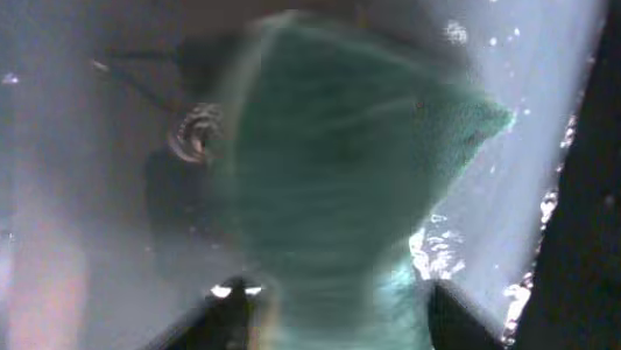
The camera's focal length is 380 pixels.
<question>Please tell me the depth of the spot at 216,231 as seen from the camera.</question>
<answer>Roughly 11.0 cm</answer>
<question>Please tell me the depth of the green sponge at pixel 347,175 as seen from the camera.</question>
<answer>Roughly 11.2 cm</answer>
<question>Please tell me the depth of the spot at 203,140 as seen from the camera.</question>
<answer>Roughly 10.3 cm</answer>
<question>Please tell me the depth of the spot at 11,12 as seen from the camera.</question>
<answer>Roughly 8.8 cm</answer>
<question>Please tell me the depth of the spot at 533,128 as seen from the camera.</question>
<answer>Roughly 12.0 cm</answer>
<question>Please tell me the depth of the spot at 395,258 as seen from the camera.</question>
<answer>Roughly 12.3 cm</answer>
